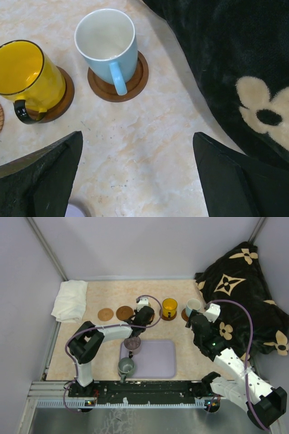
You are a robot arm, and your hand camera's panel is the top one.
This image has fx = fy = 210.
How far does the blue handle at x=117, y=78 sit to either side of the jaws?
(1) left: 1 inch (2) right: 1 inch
1
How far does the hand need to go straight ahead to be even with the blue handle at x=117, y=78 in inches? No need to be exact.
4 inches.
